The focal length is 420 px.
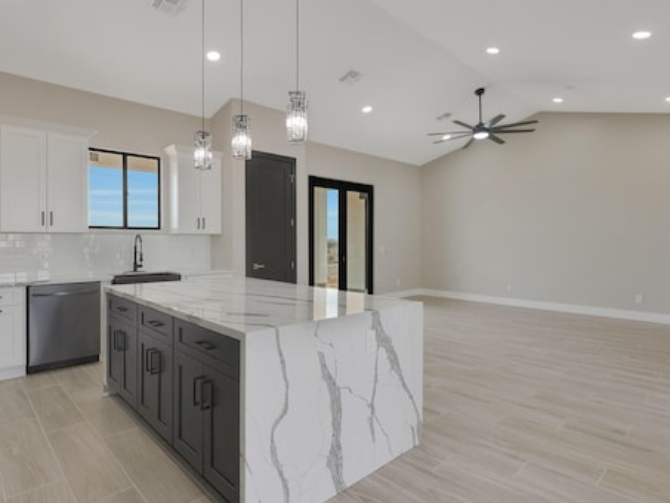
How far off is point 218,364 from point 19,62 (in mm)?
4055

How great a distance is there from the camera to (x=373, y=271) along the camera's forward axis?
855 centimetres

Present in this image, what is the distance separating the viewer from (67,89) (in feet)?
14.9

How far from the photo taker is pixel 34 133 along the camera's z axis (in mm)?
4138

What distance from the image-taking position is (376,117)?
682 cm

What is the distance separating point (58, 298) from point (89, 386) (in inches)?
39.4

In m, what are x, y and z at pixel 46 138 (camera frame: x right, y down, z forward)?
(-2.95, -1.16, 4.22)

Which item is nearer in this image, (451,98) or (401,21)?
(401,21)

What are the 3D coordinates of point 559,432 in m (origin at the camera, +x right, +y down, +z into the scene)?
(1.51, 1.22, 2.94)

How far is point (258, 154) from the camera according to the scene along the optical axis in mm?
5600

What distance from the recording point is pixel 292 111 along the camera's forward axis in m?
2.78

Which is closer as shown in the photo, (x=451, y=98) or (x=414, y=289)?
(x=451, y=98)

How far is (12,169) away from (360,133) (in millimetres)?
5009

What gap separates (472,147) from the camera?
8.80 m

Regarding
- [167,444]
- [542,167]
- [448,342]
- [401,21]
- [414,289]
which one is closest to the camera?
[167,444]

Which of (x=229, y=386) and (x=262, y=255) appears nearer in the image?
(x=229, y=386)

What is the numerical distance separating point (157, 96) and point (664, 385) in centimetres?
606

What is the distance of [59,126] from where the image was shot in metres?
4.28

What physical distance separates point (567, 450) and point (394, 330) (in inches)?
52.7

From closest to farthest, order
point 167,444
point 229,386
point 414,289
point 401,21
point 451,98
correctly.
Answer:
point 229,386, point 167,444, point 401,21, point 451,98, point 414,289

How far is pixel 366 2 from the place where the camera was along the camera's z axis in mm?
4104

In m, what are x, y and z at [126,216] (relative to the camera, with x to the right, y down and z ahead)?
(-2.55, -0.43, 5.09)

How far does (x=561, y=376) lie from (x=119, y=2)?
5.21 meters
